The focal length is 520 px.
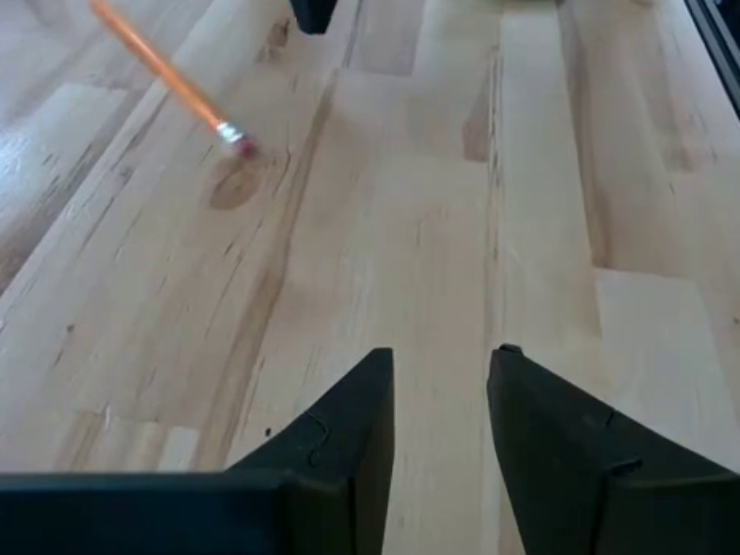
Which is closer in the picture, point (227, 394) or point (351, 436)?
point (351, 436)

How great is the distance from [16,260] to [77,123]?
0.08 m

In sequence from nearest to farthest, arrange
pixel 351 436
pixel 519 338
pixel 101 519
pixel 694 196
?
pixel 101 519
pixel 351 436
pixel 519 338
pixel 694 196

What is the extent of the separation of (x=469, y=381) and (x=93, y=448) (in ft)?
0.39

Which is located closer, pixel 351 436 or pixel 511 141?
pixel 351 436

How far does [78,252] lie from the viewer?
0.20 m

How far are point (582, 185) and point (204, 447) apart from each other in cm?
19.0

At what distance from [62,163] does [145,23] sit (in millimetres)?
123

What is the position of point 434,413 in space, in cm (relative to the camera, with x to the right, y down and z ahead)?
(2.1, 4.4, 16.5)

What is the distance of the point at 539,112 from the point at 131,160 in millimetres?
200

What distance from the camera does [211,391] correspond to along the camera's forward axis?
17.0cm

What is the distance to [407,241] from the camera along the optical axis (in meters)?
0.21

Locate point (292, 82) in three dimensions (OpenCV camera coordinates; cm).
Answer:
(-4.0, -10.3, 27.7)

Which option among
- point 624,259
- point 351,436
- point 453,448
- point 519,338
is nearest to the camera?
point 351,436

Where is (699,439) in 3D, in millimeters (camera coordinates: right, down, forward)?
(108, 53, 160)

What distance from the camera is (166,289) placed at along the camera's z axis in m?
0.19

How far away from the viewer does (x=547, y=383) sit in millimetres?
85

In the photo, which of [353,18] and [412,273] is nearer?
[412,273]

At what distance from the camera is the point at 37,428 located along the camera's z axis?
162mm

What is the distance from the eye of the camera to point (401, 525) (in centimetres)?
14.5

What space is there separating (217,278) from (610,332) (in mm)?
147

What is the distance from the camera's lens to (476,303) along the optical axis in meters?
0.19

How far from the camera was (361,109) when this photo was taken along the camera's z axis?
0.866 feet
